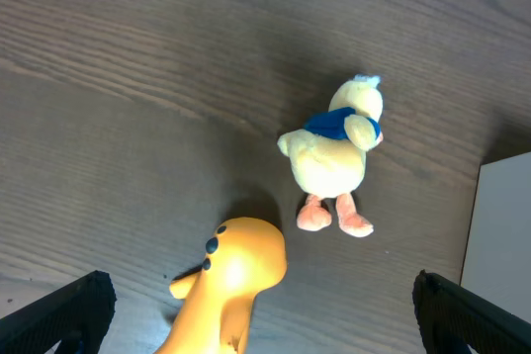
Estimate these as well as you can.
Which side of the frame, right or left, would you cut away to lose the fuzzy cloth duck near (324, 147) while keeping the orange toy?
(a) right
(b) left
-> a
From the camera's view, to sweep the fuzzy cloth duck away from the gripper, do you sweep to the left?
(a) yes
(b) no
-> b
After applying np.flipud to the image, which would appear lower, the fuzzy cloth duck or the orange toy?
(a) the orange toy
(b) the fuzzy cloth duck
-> b
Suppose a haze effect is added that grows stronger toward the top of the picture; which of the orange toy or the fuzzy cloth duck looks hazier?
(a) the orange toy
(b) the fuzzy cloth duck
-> b
